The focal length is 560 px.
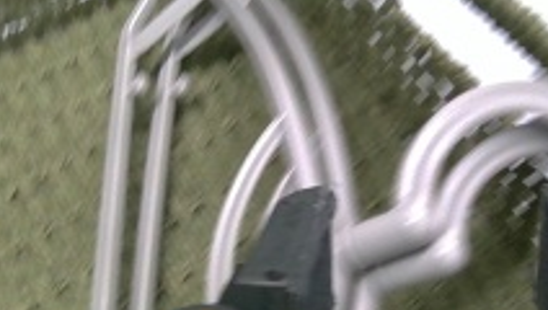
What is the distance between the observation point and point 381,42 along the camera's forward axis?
0.775ft

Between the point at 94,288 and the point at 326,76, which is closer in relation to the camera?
the point at 94,288

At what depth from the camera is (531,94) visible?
0.463 feet

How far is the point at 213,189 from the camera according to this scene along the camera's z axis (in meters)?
0.257

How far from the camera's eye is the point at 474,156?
0.156 metres

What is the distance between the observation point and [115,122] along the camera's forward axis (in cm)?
27.9

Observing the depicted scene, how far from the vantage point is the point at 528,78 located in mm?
148

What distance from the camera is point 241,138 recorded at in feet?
0.883

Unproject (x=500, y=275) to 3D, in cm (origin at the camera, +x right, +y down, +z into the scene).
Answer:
(9.5, 5.0, 22.1)

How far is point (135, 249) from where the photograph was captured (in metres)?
0.248

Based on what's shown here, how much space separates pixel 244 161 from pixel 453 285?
0.108 meters

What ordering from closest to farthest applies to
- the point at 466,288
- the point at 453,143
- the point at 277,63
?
the point at 453,143, the point at 466,288, the point at 277,63

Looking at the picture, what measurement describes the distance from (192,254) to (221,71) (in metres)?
0.096

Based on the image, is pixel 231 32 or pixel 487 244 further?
pixel 231 32

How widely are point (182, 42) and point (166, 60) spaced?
1.2cm

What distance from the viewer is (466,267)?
8.83 inches

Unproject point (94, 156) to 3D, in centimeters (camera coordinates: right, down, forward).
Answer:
(-8.0, 0.1, 27.5)

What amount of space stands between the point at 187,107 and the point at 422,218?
0.159 meters

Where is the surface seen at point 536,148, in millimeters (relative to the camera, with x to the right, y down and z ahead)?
(74, -2, 148)

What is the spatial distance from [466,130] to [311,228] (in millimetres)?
80

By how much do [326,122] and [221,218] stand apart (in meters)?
0.064

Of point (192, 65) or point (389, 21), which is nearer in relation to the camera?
point (389, 21)

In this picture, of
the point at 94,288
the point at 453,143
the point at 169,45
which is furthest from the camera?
the point at 169,45
